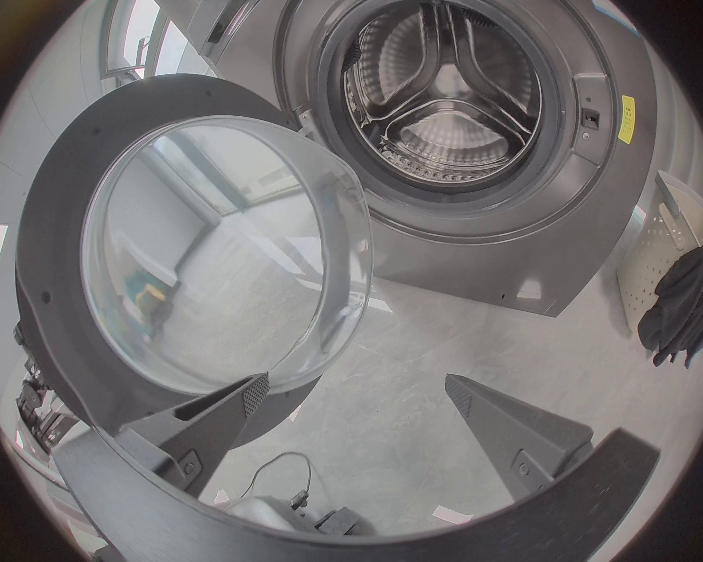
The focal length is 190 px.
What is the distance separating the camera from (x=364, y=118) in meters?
0.445

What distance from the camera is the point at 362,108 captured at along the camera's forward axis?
430 mm

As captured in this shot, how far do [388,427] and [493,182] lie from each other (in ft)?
1.880

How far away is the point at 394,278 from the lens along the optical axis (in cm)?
60.2

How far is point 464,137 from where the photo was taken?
1.226 feet

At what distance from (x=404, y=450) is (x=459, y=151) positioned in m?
0.764

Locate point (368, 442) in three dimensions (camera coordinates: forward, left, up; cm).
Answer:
(40.4, -4.2, -42.0)

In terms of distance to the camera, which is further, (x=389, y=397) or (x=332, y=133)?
(x=389, y=397)

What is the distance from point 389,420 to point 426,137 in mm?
752

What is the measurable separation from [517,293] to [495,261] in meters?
0.117

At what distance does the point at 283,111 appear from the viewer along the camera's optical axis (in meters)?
0.244

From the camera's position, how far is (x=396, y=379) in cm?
47.2

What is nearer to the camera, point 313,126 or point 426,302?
point 313,126

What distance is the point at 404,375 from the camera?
47.0cm

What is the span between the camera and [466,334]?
0.451 meters

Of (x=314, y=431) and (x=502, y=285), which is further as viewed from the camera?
(x=314, y=431)

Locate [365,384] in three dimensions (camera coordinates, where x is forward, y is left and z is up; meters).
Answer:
(0.501, -0.038, -0.293)
